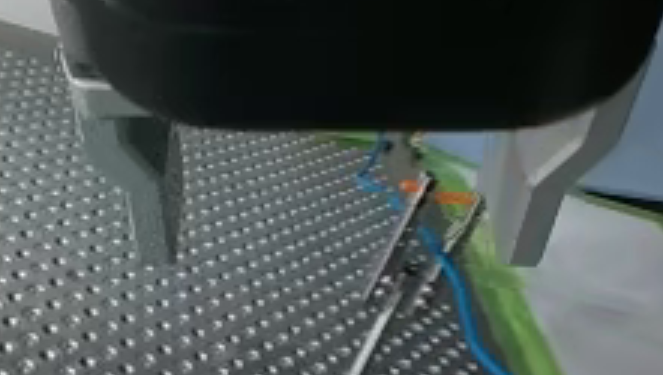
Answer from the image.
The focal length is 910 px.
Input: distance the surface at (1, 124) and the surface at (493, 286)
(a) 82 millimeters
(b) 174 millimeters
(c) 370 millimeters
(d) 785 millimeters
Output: c
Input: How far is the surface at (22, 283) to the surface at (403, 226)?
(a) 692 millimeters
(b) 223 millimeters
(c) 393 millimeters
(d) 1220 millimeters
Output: b
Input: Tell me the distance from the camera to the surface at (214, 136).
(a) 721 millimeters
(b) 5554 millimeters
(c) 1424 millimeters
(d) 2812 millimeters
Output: a
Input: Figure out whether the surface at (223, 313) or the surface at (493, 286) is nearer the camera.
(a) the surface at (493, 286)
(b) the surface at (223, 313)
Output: b
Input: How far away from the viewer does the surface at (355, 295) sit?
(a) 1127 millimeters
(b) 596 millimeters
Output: b
